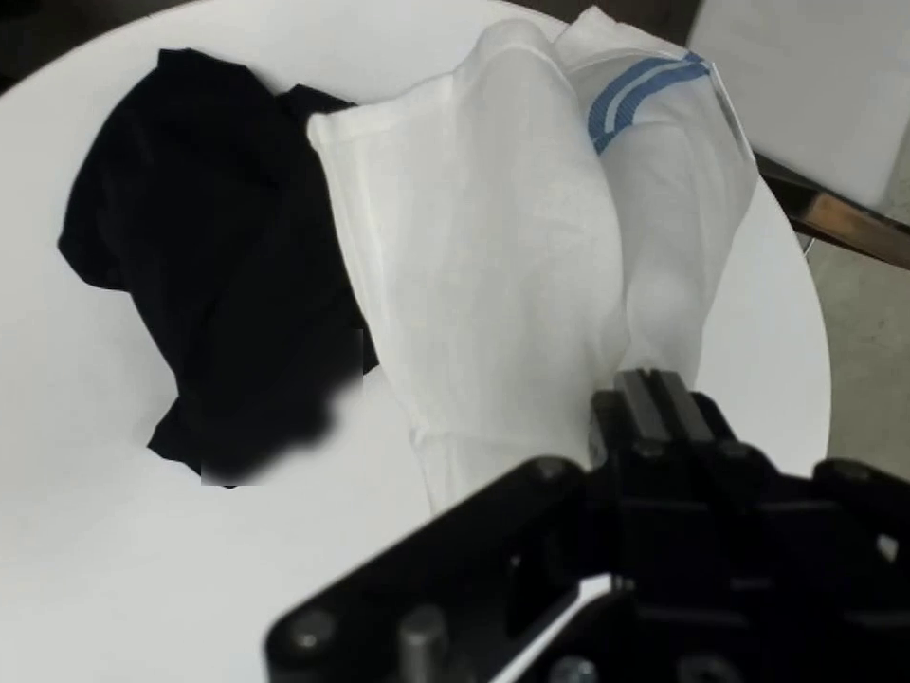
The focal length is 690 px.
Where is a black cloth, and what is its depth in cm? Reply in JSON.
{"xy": [199, 230], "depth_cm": 47.4}
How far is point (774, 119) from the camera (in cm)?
93.2
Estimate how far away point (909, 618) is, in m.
0.082
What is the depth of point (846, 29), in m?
0.916
